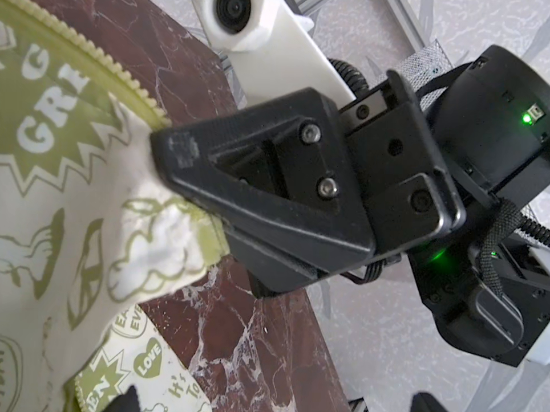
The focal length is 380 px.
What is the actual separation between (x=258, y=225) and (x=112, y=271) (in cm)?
4.2

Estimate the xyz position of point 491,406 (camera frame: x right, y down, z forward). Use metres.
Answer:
(0.365, 0.314, 0.656)

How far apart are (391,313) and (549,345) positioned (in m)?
0.505

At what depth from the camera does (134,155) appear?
0.328 feet

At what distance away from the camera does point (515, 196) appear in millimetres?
205

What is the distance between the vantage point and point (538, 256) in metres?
0.242

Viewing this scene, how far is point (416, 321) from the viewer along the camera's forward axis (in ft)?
2.324

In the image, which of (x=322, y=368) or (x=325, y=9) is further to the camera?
(x=325, y=9)

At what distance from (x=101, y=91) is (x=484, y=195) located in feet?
0.621

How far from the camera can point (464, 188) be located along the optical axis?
0.204 m

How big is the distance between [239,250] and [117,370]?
0.208m

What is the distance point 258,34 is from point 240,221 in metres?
0.099

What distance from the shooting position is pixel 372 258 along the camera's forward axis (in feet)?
0.461

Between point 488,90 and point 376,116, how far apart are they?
6.8 cm

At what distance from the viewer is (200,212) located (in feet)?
0.351

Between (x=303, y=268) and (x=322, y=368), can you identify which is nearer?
(x=303, y=268)

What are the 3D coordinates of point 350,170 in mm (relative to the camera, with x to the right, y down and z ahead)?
(29, -13, 146)

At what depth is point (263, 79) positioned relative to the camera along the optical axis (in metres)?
0.189

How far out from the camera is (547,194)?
25.04 inches

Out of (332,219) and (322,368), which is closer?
(332,219)

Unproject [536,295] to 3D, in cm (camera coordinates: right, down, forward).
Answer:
(15.1, 4.8, 22.4)

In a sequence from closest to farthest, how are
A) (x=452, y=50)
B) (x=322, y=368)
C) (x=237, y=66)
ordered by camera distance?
(x=237, y=66), (x=322, y=368), (x=452, y=50)

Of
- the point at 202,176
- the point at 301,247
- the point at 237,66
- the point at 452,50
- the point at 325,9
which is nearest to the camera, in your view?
the point at 202,176
